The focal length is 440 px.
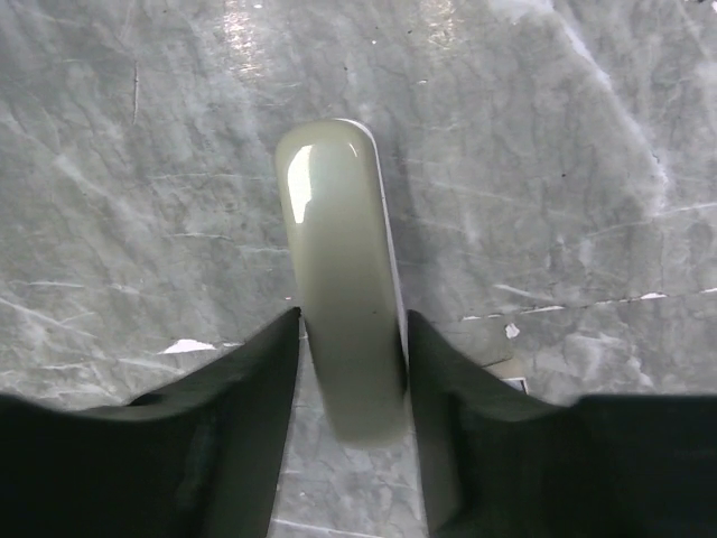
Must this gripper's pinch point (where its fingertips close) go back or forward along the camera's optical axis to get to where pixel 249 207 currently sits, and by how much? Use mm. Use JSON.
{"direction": "forward", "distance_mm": 19}

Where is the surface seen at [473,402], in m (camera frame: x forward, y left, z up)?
(0.074, -0.018, -0.023)

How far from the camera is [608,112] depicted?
0.492ft

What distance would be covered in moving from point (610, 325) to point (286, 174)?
145 mm

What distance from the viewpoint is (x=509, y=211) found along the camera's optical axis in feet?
0.540

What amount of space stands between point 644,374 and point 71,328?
0.826 ft

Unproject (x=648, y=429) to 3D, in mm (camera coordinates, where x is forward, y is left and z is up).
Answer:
(33, -21, -12)

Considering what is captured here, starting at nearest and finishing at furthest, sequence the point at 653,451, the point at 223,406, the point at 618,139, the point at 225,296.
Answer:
the point at 653,451
the point at 223,406
the point at 618,139
the point at 225,296

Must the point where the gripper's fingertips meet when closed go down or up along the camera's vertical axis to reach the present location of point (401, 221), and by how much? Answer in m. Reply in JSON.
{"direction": "up", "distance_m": 0.036}

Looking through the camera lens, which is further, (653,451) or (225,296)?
(225,296)

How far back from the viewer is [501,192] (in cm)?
16.2

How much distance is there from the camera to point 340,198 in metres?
0.123

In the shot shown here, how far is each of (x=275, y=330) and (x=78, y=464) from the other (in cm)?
8.2

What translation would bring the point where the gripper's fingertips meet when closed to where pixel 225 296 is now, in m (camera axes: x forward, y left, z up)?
(0.034, 0.053, 0.006)

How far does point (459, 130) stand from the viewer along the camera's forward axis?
154 millimetres

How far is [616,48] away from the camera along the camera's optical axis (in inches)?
5.61

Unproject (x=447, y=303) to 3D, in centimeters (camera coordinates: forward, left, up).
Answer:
(18.0, -3.3, -1.5)

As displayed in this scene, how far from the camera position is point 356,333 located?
0.432 ft

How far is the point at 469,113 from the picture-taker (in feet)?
0.498

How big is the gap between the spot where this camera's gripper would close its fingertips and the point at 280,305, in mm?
46

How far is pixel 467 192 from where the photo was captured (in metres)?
0.162

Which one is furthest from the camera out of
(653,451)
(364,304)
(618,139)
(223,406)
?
(618,139)

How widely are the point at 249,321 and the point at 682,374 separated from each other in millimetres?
189

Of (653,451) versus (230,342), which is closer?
(653,451)

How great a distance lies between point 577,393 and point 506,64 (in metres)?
0.142

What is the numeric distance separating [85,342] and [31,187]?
0.070 m

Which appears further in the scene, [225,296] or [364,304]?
[225,296]
